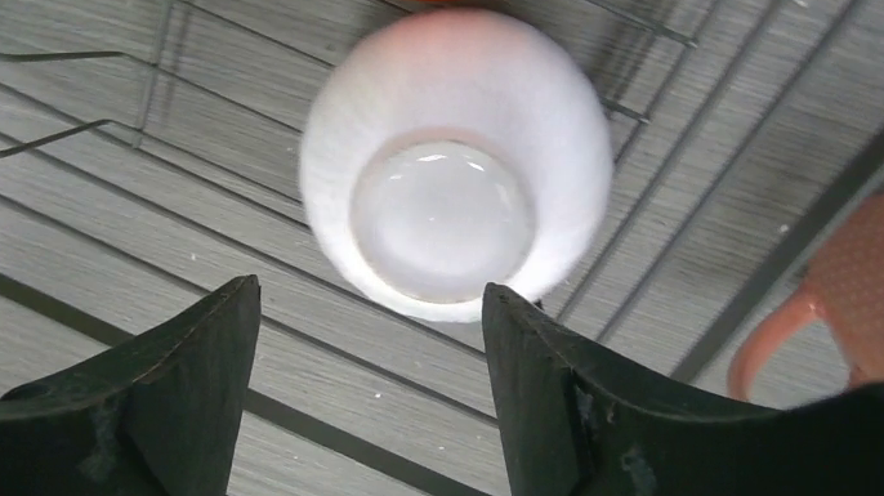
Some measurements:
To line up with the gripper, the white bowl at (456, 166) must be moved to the left in this image.
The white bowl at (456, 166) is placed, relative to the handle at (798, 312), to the left in this shot.
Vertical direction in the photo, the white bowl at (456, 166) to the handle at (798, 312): down.
